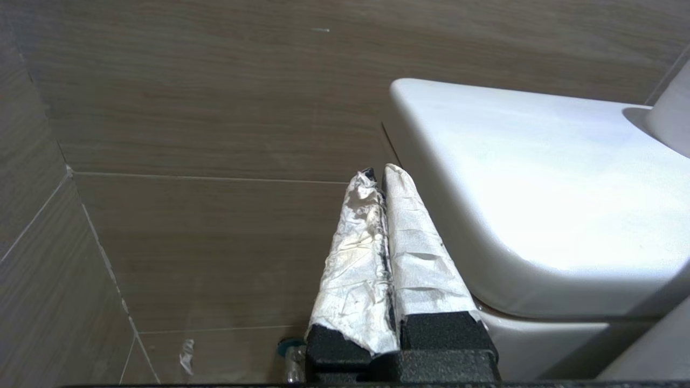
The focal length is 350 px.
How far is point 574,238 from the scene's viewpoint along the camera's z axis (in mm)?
131

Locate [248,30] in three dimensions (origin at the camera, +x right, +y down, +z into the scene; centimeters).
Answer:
(-8.8, -14.5, 30.6)

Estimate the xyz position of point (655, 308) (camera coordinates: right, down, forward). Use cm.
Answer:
(11.7, 4.3, 13.4)

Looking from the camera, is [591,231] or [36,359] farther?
[36,359]

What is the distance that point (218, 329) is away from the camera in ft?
1.81

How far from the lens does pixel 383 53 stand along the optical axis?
33.5 centimetres

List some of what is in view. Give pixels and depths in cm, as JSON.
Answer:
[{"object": "white cistern", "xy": [539, 188], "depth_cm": 15.6}]

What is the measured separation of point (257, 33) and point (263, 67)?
0.097 feet

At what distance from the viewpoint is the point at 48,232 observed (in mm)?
331

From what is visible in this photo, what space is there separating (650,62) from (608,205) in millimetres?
366

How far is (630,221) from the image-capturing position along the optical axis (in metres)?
0.15

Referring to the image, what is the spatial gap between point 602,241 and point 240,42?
11.93 inches

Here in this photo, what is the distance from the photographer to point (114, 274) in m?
0.44

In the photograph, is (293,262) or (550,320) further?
(293,262)

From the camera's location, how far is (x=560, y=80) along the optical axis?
0.39 meters

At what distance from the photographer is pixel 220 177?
0.38m

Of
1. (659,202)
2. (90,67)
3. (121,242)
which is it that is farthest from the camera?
(121,242)

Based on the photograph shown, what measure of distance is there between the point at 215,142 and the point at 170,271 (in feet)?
0.67
